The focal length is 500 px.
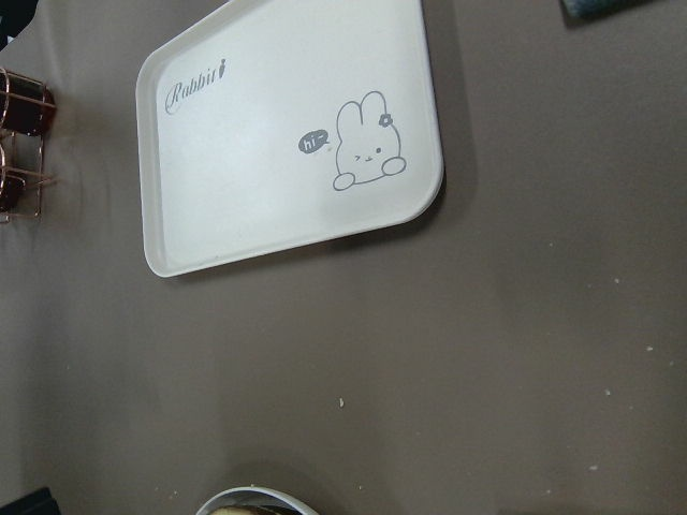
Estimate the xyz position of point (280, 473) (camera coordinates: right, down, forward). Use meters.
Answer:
(-0.049, 0.168, 0.382)

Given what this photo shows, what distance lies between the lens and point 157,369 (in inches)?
18.77

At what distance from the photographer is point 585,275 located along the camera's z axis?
26.7 centimetres

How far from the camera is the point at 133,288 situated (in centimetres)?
50.7

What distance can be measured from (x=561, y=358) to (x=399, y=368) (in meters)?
0.102

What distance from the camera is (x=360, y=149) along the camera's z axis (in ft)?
1.157

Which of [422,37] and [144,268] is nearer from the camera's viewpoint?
[422,37]

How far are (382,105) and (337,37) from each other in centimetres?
7.1

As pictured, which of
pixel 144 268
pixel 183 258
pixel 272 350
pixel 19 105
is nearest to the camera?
pixel 272 350

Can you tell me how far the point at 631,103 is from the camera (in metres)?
0.259

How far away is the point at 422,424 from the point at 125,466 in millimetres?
344

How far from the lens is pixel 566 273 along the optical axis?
27.3cm

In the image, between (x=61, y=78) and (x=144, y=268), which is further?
(x=61, y=78)

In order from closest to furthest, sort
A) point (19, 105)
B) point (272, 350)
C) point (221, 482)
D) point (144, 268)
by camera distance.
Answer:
1. point (272, 350)
2. point (221, 482)
3. point (144, 268)
4. point (19, 105)

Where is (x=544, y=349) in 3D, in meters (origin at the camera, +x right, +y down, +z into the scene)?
(0.112, 0.052, 0.278)

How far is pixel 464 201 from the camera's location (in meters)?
0.309

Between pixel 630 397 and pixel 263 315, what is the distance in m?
0.259

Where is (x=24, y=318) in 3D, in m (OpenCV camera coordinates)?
(-0.417, 0.081, 0.644)

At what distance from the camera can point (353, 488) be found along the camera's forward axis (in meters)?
0.344

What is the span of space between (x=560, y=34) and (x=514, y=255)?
0.128m

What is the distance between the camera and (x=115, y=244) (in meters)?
0.529

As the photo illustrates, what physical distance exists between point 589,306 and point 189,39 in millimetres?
409

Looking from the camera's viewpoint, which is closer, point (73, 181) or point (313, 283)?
point (313, 283)
